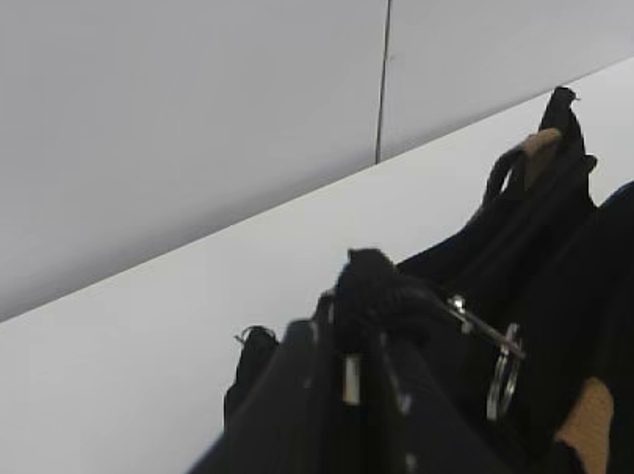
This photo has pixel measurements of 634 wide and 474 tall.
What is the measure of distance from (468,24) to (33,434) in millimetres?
483

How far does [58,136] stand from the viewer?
47.7cm

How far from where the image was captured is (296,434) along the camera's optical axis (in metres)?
0.087

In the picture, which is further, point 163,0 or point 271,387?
point 163,0

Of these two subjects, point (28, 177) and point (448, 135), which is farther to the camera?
point (448, 135)

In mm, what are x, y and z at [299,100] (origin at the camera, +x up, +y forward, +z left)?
(106, 593, 13)

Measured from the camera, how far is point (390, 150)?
69.6 cm

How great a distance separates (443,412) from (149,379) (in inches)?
15.27

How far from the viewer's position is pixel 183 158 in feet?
1.804

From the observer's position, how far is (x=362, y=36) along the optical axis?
1.969ft

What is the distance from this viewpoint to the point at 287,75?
572mm

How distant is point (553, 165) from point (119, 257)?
0.327 meters

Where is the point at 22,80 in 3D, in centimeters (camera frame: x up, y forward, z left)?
(9.0, 44.3, 16.9)

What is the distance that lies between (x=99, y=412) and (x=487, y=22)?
47.8 centimetres

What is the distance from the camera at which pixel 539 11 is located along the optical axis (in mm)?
737

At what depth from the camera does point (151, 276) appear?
52.9 centimetres

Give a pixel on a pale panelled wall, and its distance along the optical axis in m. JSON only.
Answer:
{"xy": [144, 30], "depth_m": 0.476}

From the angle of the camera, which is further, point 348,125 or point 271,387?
point 348,125
